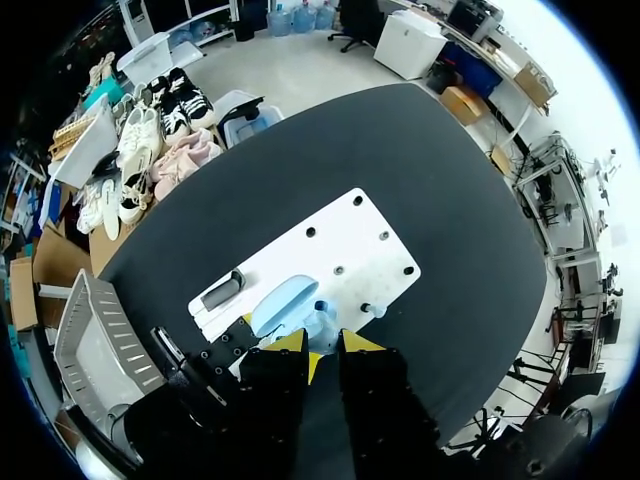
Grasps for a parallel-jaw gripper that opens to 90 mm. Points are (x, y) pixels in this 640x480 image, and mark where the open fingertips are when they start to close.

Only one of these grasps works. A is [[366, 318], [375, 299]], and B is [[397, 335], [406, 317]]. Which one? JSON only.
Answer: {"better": "A", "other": "misses"}

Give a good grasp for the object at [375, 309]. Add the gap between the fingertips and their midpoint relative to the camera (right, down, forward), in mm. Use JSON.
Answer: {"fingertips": [[365, 321], [376, 296]], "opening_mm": 35, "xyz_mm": [59, 74, 258]}

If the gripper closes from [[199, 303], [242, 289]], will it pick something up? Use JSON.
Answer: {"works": false, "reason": "finger_hits_object"}

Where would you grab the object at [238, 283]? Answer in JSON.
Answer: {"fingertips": [[219, 277], [237, 304]]}

